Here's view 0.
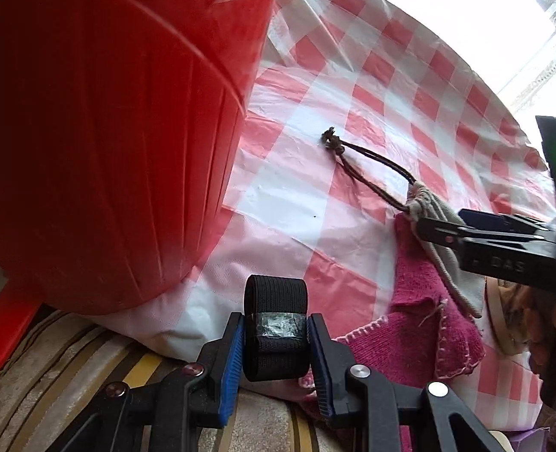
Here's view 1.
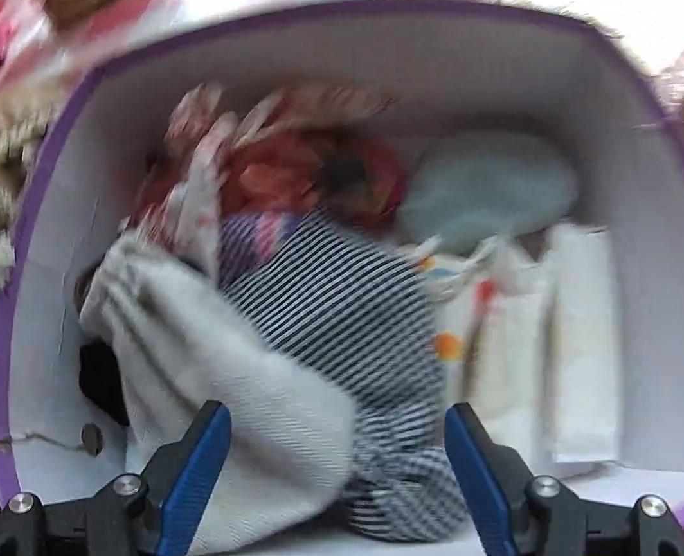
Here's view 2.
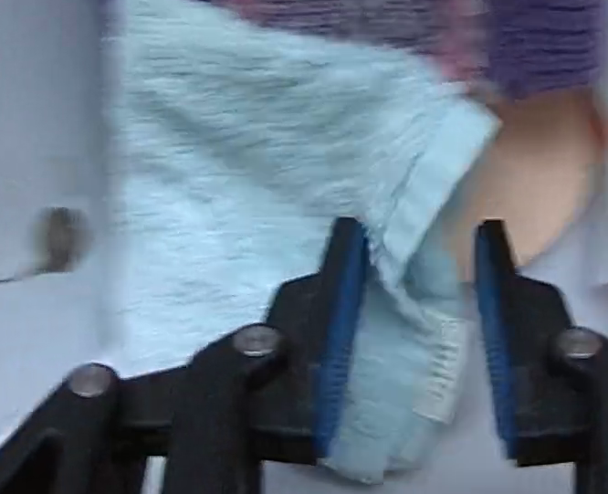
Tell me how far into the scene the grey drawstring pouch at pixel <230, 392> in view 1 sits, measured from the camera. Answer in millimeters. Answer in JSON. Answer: {"result_mm": 130}
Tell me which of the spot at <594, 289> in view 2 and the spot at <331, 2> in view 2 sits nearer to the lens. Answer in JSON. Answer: {"result": "spot at <331, 2> in view 2"}
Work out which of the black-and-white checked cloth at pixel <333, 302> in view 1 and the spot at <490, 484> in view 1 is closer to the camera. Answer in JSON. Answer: {"result": "spot at <490, 484> in view 1"}
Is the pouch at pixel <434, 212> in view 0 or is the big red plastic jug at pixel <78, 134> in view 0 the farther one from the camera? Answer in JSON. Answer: {"result": "pouch"}
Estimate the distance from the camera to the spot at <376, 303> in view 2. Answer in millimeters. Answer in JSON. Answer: {"result_mm": 123}
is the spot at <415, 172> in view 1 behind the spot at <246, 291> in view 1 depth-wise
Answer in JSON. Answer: {"result": true}
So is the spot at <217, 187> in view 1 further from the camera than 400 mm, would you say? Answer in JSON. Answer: {"result": false}
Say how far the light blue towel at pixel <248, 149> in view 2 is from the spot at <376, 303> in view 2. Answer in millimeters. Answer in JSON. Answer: {"result_mm": 43}
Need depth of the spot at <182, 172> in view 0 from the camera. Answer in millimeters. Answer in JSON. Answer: {"result_mm": 63}
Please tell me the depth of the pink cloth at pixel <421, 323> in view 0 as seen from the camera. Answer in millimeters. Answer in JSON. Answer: {"result_mm": 153}
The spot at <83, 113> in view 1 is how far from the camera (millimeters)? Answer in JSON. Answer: {"result_mm": 175}
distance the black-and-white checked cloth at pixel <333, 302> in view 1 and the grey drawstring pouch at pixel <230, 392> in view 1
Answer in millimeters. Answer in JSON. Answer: {"result_mm": 61}
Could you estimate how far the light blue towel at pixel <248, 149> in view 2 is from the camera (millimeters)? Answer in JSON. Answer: {"result_mm": 119}
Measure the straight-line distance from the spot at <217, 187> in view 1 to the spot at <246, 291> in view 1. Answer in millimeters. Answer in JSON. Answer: {"result_mm": 53}
